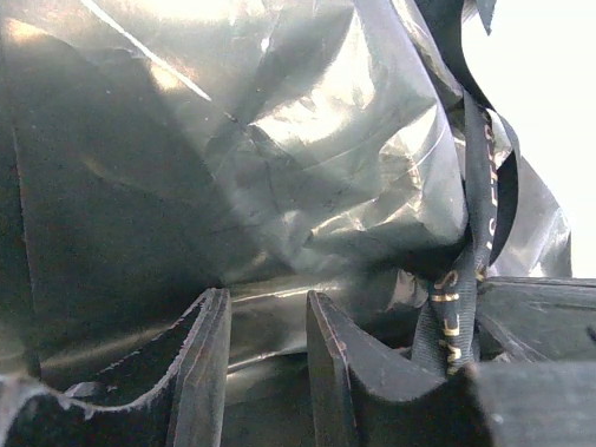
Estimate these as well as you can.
distance from camera to the spot at [557, 238] (millimeters)? 244
Next: the spot at [72, 44] or the spot at [574, 224], which is closer to the camera? spot at [72, 44]
Estimate the camera's range to the spot at [457, 150]. Use millimeters. 165
Need the farther of the spot at [205, 412] and the spot at [379, 412] from the camera. spot at [205, 412]
Quick sanity check: the spot at [124, 119] more than 200 millimetres out from the camera? no
how far the spot at [557, 238] from the spot at [379, 412]
Use millimeters. 233
What's the 3D distance the spot at [72, 44] to the spot at [205, 412] (millimeters)? 83
